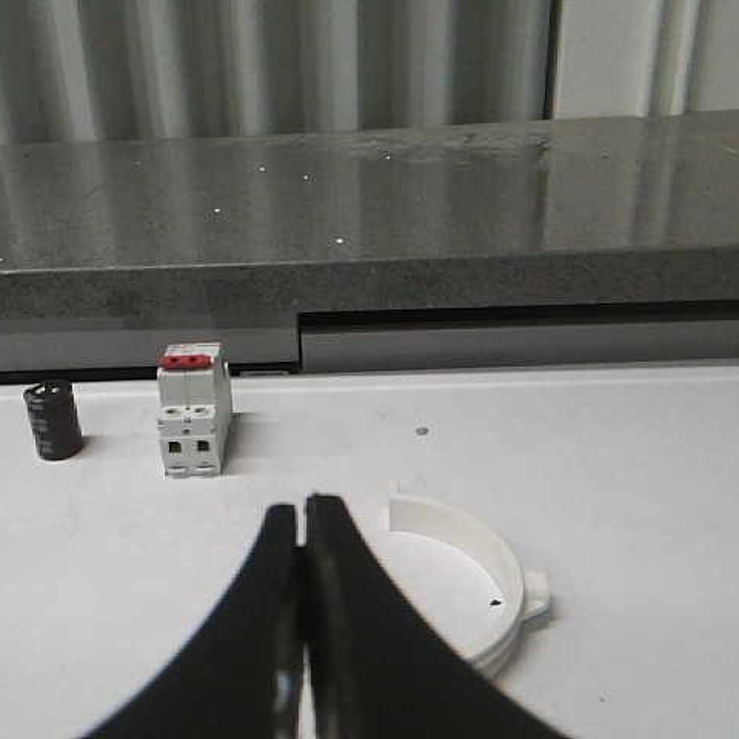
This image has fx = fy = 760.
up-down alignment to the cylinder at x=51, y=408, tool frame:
down by 13.4cm
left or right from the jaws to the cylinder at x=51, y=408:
left
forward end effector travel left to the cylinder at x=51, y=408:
34.3cm
